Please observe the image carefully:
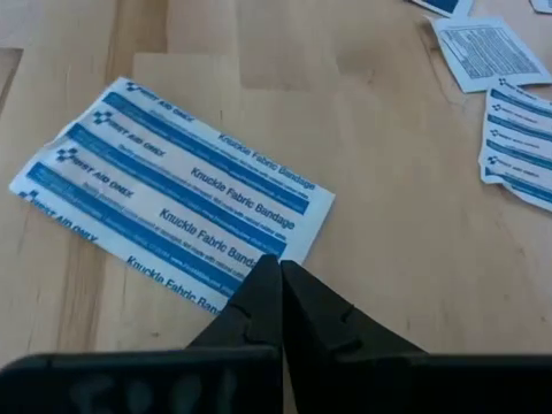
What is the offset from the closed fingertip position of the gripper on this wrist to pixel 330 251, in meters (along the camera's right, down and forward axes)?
(0.015, -0.006, 0.010)

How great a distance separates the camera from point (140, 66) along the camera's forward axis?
0.147 m

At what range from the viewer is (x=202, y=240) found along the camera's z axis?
0.376ft

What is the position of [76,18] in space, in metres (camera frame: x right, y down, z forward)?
(-0.087, -0.082, 0.156)

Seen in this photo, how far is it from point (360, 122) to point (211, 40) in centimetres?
7.4

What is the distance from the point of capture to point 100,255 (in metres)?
0.107

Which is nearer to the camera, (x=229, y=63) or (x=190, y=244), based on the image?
(x=190, y=244)

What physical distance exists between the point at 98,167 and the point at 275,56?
88 millimetres

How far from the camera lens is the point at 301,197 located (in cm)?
12.8

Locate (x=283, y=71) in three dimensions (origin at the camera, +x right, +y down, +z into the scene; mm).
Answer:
(3, -57, 158)

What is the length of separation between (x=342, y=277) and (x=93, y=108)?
0.350 ft

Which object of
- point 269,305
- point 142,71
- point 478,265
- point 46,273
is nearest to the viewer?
point 269,305

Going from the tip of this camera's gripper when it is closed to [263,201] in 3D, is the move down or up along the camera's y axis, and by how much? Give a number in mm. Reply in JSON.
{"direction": "up", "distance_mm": 22}

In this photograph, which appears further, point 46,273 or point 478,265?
point 478,265

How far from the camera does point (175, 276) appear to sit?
108mm

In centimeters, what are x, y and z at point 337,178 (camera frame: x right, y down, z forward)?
(2.2, -1.0, 13.4)

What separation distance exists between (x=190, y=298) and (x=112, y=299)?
2.2cm

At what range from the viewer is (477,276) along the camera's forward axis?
0.405 feet

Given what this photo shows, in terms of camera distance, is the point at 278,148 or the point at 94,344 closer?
the point at 94,344

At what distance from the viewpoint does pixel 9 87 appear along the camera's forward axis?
0.434 feet

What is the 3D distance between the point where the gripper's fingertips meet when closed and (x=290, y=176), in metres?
0.038

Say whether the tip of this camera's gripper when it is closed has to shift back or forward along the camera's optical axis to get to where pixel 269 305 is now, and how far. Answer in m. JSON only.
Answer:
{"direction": "back", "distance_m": 0.034}

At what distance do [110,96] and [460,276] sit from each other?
138 mm

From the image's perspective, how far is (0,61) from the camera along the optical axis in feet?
0.452

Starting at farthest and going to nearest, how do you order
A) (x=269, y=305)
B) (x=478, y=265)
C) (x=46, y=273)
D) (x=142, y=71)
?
(x=142, y=71)
(x=478, y=265)
(x=46, y=273)
(x=269, y=305)

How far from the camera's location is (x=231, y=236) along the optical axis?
117 mm

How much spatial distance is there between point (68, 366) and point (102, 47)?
0.151 meters
